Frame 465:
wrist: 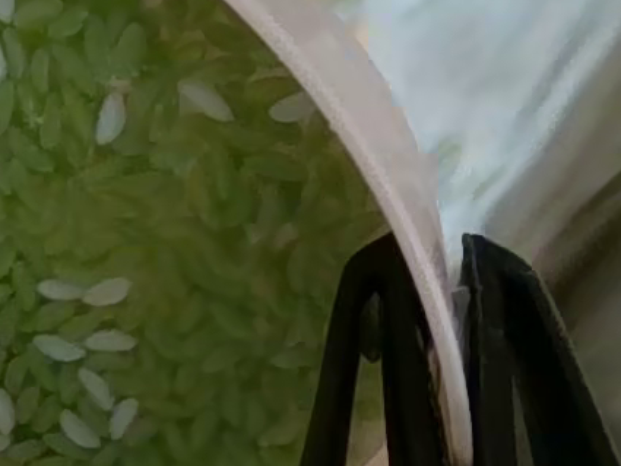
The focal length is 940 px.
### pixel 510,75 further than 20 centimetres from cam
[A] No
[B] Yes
B

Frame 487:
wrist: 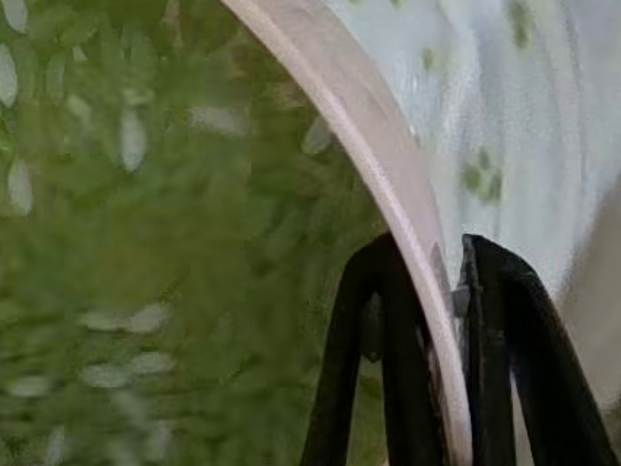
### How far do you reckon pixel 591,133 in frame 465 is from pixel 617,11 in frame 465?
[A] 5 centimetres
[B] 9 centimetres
A

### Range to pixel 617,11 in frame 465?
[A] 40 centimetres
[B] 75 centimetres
A

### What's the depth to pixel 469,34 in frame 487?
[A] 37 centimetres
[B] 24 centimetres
A

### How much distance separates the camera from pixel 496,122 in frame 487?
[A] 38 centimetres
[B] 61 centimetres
A

